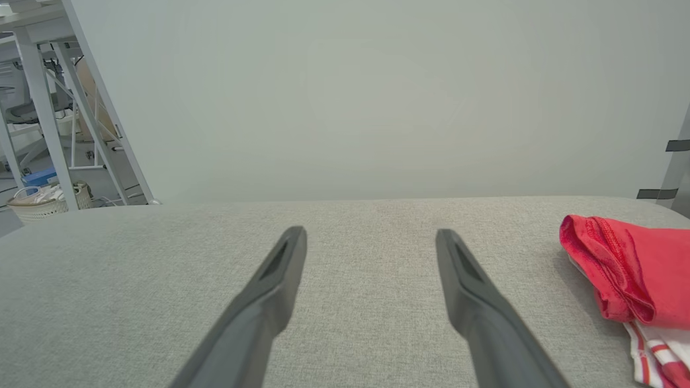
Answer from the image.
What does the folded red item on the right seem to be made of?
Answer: Fabric
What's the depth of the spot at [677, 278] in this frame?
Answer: 0.222 m
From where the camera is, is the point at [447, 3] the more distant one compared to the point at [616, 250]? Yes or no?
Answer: yes
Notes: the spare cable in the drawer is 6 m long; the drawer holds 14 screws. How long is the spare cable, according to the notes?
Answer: The spare cable is 6 m long.
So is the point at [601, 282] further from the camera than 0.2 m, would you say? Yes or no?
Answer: yes
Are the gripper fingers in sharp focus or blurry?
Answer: Slightly blurry
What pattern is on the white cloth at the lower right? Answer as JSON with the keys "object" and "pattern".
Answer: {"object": "white cloth", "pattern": "red stripes"}
